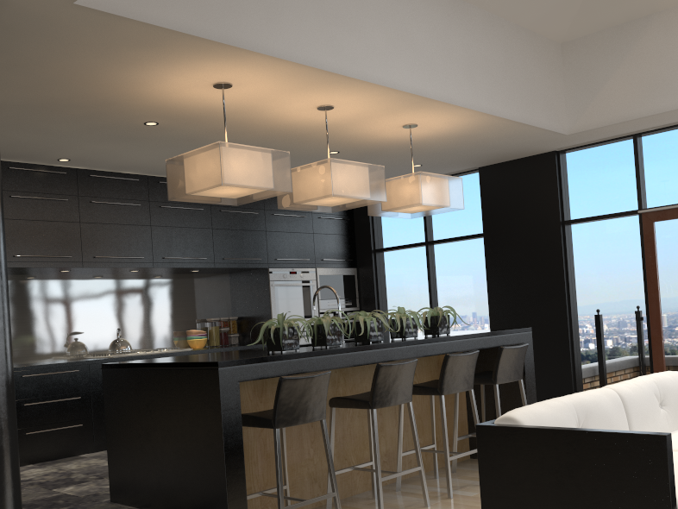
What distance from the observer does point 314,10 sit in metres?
4.65

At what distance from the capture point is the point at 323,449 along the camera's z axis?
200 inches

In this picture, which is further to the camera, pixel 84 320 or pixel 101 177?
pixel 84 320

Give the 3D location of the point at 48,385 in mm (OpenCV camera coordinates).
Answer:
(-2442, 1099, 6345)

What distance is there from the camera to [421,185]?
18.7ft

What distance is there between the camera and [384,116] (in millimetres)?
5818

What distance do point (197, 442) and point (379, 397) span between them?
46.9 inches

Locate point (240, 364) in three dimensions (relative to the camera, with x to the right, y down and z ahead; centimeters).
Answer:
(-51, 57, 393)

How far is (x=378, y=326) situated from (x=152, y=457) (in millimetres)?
1707

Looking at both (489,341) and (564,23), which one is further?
(564,23)

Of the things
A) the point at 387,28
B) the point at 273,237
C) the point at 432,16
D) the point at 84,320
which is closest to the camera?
the point at 387,28

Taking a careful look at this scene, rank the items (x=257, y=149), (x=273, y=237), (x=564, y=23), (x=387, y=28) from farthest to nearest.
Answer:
(x=273, y=237) → (x=564, y=23) → (x=387, y=28) → (x=257, y=149)

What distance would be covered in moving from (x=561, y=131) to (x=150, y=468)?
15.0 ft

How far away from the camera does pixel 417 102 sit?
5486mm

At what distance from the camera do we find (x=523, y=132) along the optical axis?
21.8 feet

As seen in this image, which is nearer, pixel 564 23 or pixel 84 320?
pixel 564 23

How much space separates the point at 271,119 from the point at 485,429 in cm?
322

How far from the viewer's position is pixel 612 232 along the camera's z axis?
7.18 metres

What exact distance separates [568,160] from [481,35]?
6.74ft

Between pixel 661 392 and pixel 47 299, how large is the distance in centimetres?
542

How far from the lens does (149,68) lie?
4.41 m

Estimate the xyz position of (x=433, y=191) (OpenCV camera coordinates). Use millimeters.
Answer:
(715, -470, 5812)

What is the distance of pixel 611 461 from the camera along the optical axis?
281 centimetres
